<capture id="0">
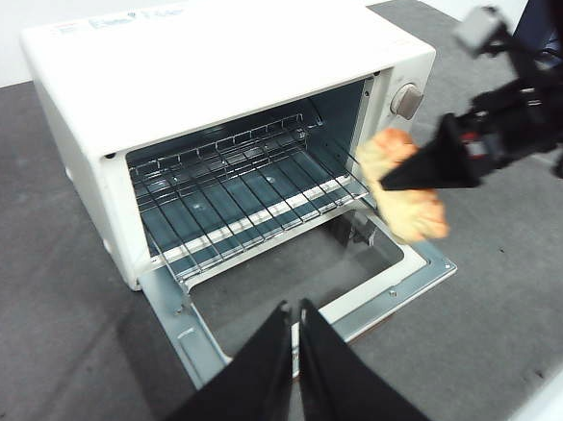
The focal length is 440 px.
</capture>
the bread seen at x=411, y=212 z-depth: 39.0 cm.
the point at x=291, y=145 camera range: 57.5 cm.
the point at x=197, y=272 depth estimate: 43.0 cm.
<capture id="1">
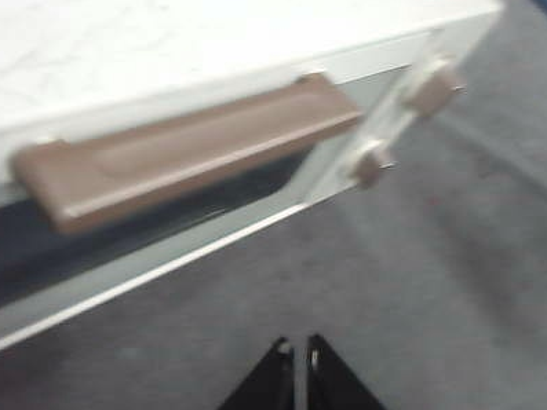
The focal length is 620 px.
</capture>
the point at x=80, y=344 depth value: 35.1 cm.
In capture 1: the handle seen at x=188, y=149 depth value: 20.7 cm.
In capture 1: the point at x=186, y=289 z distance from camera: 39.7 cm.
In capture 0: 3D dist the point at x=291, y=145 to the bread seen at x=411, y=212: 23.0 cm.
